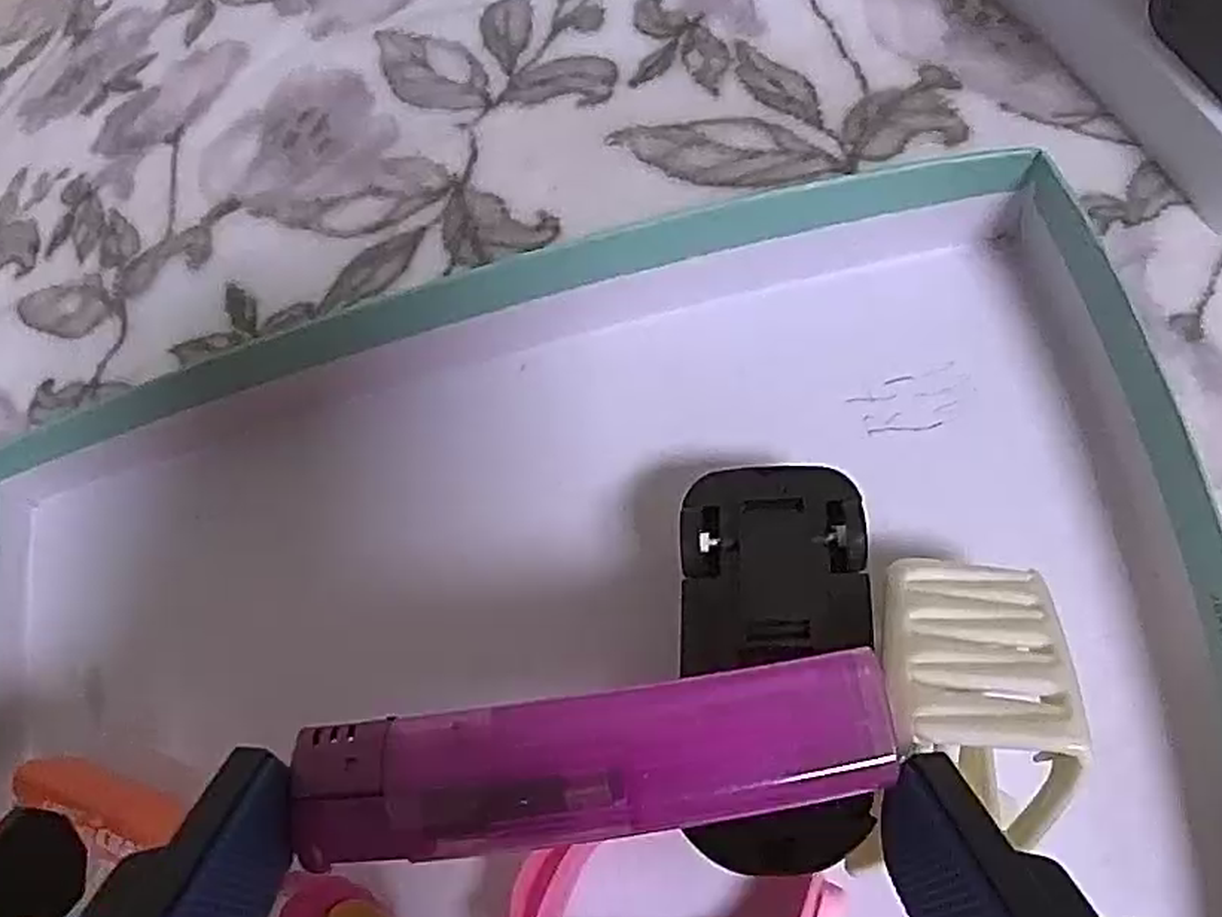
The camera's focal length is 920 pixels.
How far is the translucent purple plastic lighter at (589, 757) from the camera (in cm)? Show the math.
True size ≈ 1.8 cm
Edge pixels: (581, 696), (601, 839)
Size in the image = √((601 - 581)² + (839 - 696)²) = 144 px
Depth = focal length · true size / size in the image = 920 · 1.8 / 144 = 11.5 cm
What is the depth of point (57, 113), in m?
0.313
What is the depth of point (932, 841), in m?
0.091
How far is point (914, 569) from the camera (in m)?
0.151
